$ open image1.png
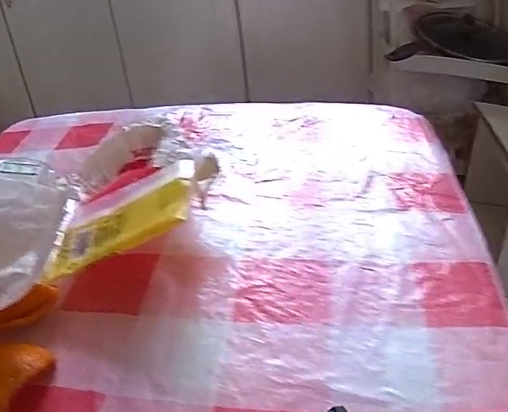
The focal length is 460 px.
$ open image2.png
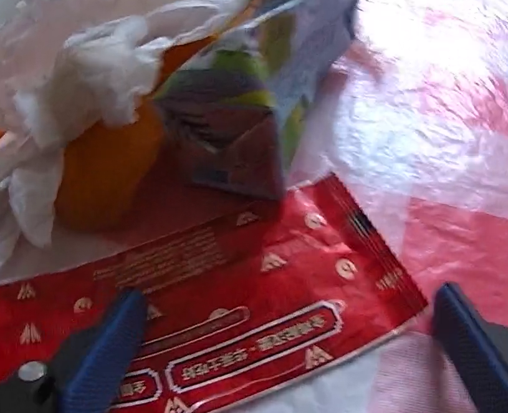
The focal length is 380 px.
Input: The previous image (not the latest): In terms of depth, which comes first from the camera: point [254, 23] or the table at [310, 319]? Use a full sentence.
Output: In the comparison between point [254, 23] and the table at [310, 319], the closer to the camera is the table at [310, 319].
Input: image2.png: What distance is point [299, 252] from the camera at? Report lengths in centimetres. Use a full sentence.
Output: The distance from the camera to point [299, 252] comes out to 13.0 centimeters.
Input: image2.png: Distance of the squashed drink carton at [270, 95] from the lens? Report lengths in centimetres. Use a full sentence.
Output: The depth of the squashed drink carton at [270, 95] is 11.2 centimeters.
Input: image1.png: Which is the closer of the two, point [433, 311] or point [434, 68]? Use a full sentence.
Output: In the comparison between point [433, 311] and point [434, 68], the closer to the camera is point [433, 311].
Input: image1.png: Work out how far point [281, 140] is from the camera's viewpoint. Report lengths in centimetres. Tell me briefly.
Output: The camera is separated from point [281, 140] by 43.2 centimeters.
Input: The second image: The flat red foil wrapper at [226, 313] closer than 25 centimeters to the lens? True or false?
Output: True
